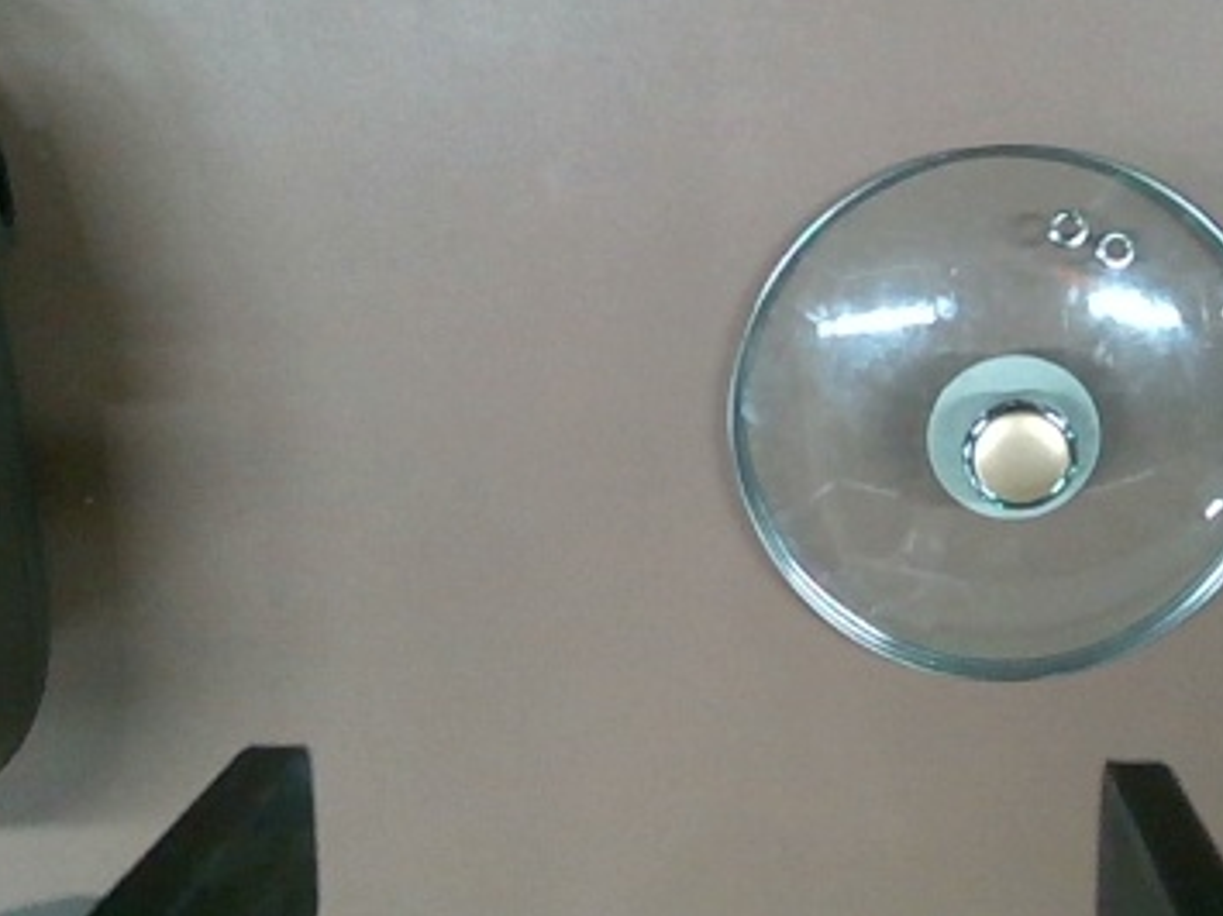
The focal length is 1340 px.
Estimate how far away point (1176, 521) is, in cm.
59.2
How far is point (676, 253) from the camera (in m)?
0.580
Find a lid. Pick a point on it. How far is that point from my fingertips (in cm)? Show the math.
Where the fingertips would meet: at (709, 832), depth ≈ 16.4 cm
Lid: at (1007, 401), depth ≈ 53.4 cm
Forward = object depth - fingertip depth = 53.4 - 16.4 = 37.0 cm
Right of the fingertips ≈ 9.6 cm
Down from the fingertips ≈ -3.3 cm
Straight-line distance = √(forward² + right² + down²) = √(37.0² + 9.6² + (-3.3)²) = 38.4 cm
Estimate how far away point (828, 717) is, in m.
0.620
